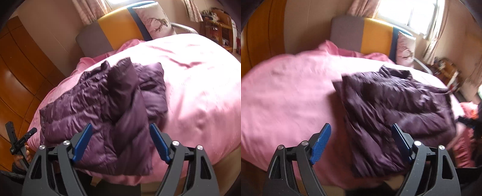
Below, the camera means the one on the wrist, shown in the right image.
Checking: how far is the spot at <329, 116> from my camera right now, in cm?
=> 22.0 centimetres
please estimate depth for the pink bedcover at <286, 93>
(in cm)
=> 23.9 centimetres
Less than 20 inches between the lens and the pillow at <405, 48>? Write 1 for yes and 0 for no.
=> 0
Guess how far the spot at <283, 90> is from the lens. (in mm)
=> 246 millimetres
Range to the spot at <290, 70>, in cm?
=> 32.5 centimetres
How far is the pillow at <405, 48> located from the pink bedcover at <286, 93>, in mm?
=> 1219 millimetres
